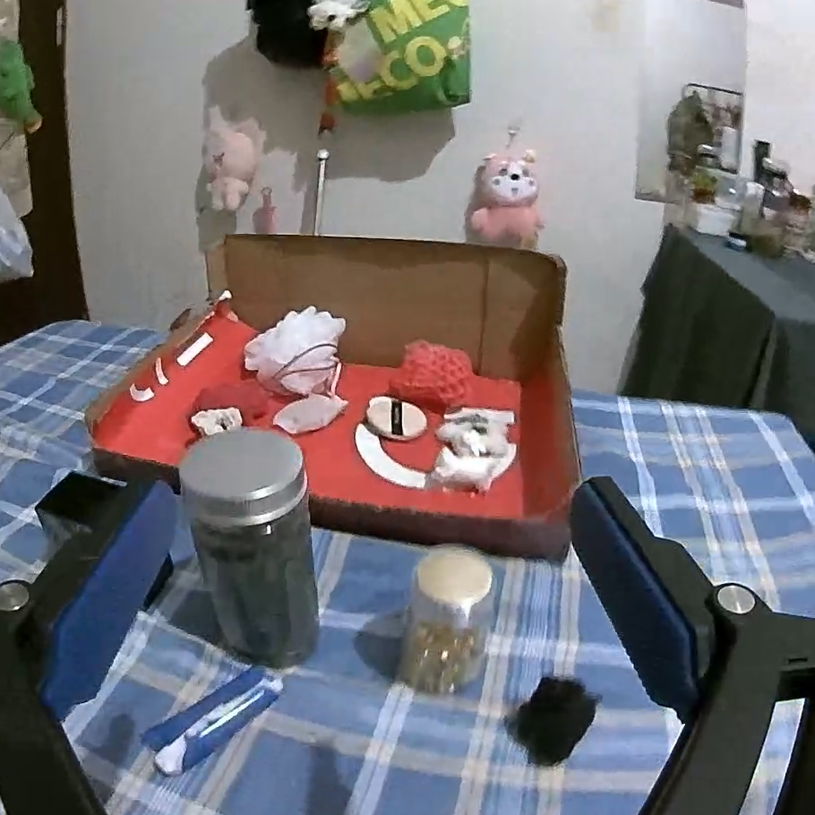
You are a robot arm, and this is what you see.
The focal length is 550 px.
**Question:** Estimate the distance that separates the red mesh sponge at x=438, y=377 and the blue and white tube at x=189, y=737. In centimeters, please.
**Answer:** 36.5 cm

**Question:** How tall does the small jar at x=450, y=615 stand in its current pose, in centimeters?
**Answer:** 7.6 cm

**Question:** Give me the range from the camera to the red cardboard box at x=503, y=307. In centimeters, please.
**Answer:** 53.8 cm

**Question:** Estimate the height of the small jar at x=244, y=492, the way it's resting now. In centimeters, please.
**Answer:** 12.5 cm

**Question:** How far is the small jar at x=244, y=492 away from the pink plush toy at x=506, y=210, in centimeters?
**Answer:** 120.4 cm

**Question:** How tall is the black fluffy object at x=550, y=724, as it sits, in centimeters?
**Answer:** 3.5 cm

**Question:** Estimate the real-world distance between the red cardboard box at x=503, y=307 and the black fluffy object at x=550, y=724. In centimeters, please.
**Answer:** 40.1 cm

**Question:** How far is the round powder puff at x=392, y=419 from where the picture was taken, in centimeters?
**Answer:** 47.6 cm

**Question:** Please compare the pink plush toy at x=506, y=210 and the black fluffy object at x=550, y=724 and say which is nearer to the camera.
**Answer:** The black fluffy object

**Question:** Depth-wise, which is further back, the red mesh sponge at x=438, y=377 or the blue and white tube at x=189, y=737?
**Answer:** The red mesh sponge

